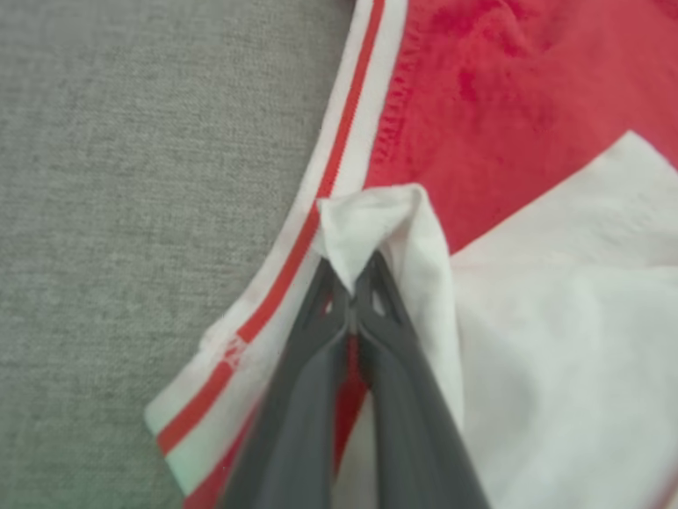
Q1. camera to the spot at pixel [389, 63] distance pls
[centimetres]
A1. 12.1 cm

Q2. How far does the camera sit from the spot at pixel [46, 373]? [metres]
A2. 0.083 m

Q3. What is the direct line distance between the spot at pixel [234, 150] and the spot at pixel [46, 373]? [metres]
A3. 0.066 m

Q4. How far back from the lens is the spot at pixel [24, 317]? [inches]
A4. 3.4 in

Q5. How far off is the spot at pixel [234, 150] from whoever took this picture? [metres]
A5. 0.113 m

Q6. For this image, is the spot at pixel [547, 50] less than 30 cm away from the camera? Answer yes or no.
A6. yes

